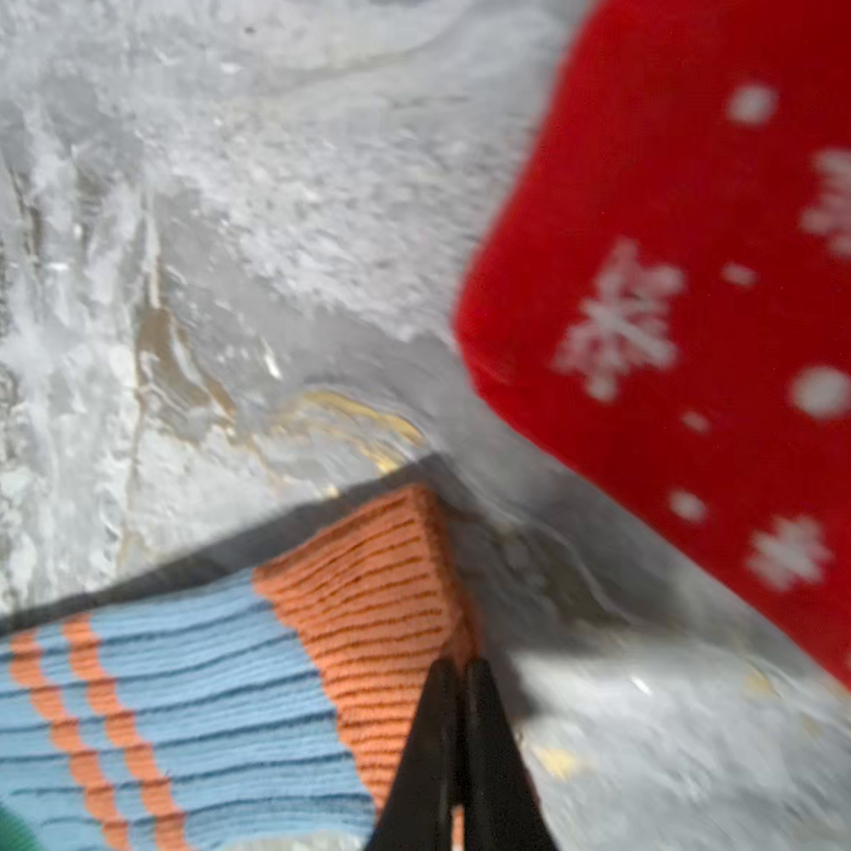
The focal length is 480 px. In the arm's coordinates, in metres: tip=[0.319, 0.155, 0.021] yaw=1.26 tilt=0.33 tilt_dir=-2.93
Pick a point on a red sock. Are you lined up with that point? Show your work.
Red sock: pixel (813, 303)
Going straight down, the gripper lands at: (480, 647)
Offset right in the image ≈ 0.054 m
Offset up in the image ≈ 0.071 m
Image right, in the arm's axes = (cos(yaw), sin(yaw)) = (cos(1.26), sin(1.26)) = (0.306, 0.952)
Image up, in the arm's axes = (-sin(yaw), cos(yaw)) = (-0.952, 0.306)
Move = offset right * image right + offset up * image up = 0.054 * (0.306, 0.952) + 0.071 * (-0.952, 0.306) = (-0.051, 0.073) m
New position = tip + move = (0.319, 0.155) + (-0.051, 0.073) = (0.268, 0.228) m
Length of the move = sqrt((-0.051)^2 + 0.073^2) = 0.089 m
Lined up (within 0.02 m)? 0.089 >= 0.02, so no
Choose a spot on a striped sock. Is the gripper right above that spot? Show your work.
Striped sock: pixel (198, 719)
Going straight down, the gripper lands at: (480, 647)
Offset right in the image ≈ -0.073 m
Offset up in the image ≈ -0.028 m
Image right, in the arm's axes = (cos(yaw), sin(yaw)) = (cos(1.26), sin(1.26)) = (0.306, 0.952)
Image up, in the arm's axes = (-sin(yaw), cos(yaw)) = (-0.952, 0.306)
Move = offset right * image right + offset up * image up = -0.073 * (0.306, 0.952) + (-0.028) * (-0.952, 0.306) = (0.004, -0.078) m
New position = tip + move = (0.319, 0.155) + (0.004, -0.078) = (0.323, 0.077) m
Length of the move = sqrt(0.004^2 + (-0.078)^2) = 0.078 m
Lined up (within 0.02 m)? 0.078 >= 0.02, so no
